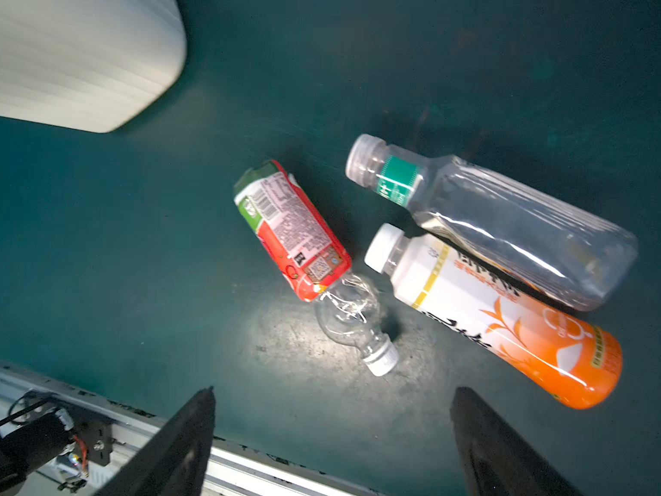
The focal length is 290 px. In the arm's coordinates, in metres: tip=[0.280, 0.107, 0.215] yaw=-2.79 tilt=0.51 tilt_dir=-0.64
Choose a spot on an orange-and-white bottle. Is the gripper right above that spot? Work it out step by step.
Orange-and-white bottle: at (569, 356)
Going straight down, the gripper lands at: (388, 293)
Error right in the image ~ 0.129 m
Error up in the image ~ -0.023 m
Image right, in the arm's axes = (cos(yaw), sin(yaw)) = (cos(-2.79), sin(-2.79)) = (-0.939, -0.344)
Image up, in the arm's axes = (-sin(yaw), cos(yaw)) = (0.344, -0.939)
Move = error right * image right + error up * image up = 0.129 * (-0.939, -0.344) + (-0.023) * (0.344, -0.939) = (-0.129, -0.023) m
Target = tip + move = (0.280, 0.107) + (-0.129, -0.023) = (0.151, 0.084) m
Distance to move = sqrt((-0.129)**2 + (-0.023)**2) = 0.131 m
Lined up (within 0.02 m)? 0.131 >= 0.02, so no
